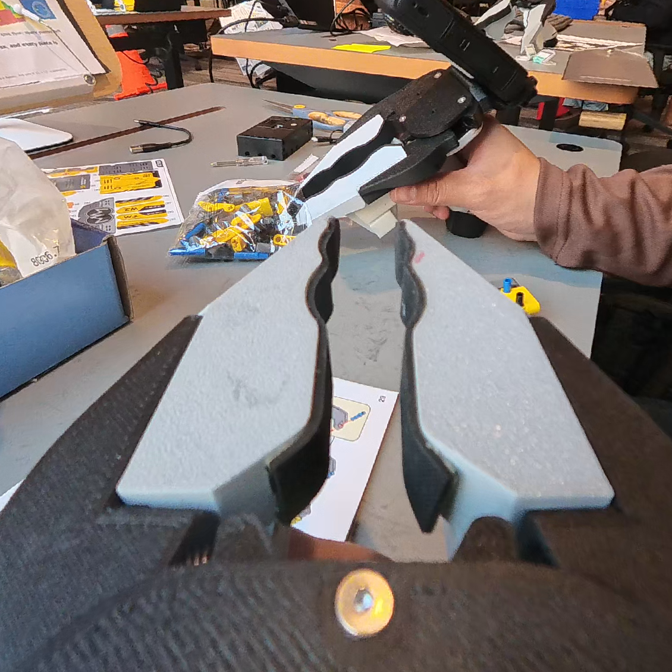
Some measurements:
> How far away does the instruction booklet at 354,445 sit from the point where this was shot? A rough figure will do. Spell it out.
Two hundred twenty-three millimetres.
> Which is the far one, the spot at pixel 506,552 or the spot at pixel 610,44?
The spot at pixel 610,44.
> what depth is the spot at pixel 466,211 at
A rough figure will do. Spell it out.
Three hundred sixty-two millimetres.
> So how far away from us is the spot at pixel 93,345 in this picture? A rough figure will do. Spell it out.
Two hundred eighty-three millimetres.
